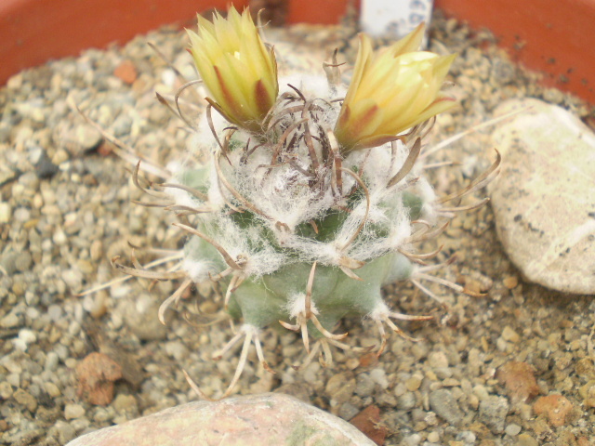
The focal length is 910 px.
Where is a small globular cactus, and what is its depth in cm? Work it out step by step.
Pixel: (307, 187)
Opposite edges: (268, 368), (360, 36)
Apparent size = √((360 - 268)² + (368 - 36)²) = 345 px
Real size ≈ 5.0 cm
Depth = focal length × real size / apparent size = 910 × 5.0 / 345 = 13.2 cm
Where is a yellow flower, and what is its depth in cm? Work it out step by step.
Pixel: (391, 92)
Opposite edges: (339, 143), (433, 53)
Apparent size = √((433 - 339)² + (143 - 53)²) = 130 px
Real size ≈ 1.6 cm
Depth = focal length × real size / apparent size = 910 × 1.6 / 130 = 11.2 cm
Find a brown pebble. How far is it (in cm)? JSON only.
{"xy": [97, 378], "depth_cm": 16.1}
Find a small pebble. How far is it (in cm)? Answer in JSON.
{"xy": [445, 406], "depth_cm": 15.9}
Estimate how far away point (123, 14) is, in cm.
20.9
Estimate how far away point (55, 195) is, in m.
0.186
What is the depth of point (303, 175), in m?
0.127
